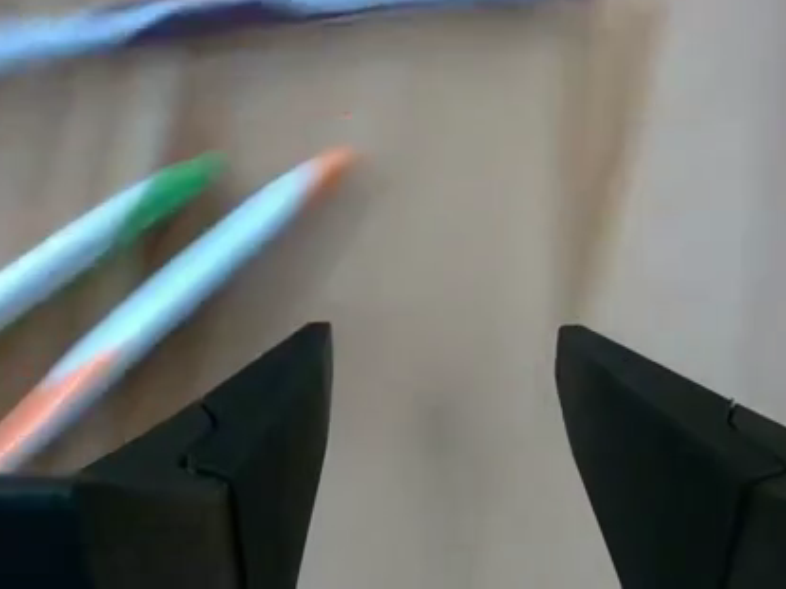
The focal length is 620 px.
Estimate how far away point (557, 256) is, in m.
0.186
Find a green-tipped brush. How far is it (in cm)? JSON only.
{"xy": [2, 294], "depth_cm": 11.5}
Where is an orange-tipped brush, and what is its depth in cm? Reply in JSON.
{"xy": [146, 317], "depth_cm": 13.0}
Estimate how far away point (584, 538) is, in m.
0.194
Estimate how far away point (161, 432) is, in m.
0.068
